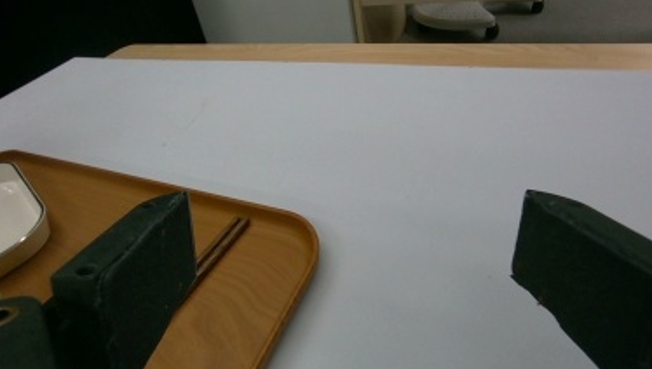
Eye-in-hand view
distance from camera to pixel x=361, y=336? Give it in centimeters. 17.8
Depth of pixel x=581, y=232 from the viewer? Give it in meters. 0.075
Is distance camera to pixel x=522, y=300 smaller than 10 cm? no
